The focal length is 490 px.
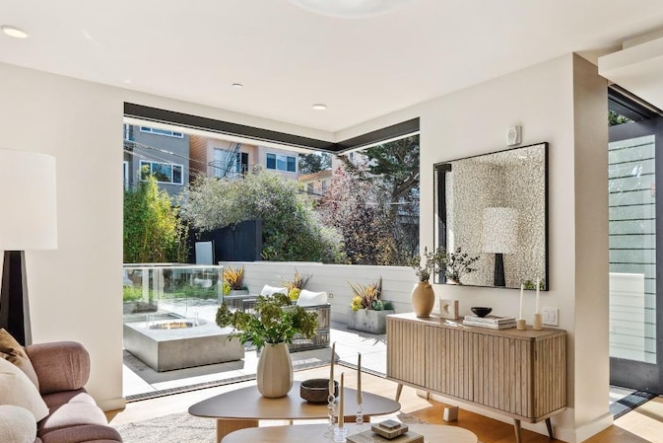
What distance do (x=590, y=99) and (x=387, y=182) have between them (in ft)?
15.4

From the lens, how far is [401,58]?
334cm

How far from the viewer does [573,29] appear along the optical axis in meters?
2.82

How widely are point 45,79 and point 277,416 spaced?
2.97 m

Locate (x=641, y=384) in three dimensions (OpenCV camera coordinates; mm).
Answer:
(2701, 1413, 3993)

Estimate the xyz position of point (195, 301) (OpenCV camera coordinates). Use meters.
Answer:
(-1.37, 0.82, 5.07)

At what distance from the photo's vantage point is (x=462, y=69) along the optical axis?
3.51 metres

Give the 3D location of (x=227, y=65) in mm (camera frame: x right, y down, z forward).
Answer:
(-710, -1065, 3546)

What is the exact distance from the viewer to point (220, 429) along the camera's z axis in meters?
2.76

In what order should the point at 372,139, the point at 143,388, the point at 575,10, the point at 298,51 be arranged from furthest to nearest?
the point at 372,139 > the point at 143,388 > the point at 298,51 > the point at 575,10

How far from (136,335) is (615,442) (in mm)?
4179

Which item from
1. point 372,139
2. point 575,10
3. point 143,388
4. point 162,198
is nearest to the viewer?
point 575,10

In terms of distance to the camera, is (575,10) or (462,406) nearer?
(575,10)

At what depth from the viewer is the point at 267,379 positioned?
107 inches

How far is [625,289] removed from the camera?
417cm

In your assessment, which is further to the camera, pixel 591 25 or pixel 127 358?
pixel 127 358

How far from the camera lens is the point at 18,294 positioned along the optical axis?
3.05 meters

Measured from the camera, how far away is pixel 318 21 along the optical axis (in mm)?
2836

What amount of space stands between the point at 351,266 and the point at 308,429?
5.04 meters

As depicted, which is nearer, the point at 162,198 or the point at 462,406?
the point at 462,406

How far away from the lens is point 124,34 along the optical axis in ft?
10.1

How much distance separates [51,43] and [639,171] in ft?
15.1

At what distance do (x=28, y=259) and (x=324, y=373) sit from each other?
260 centimetres
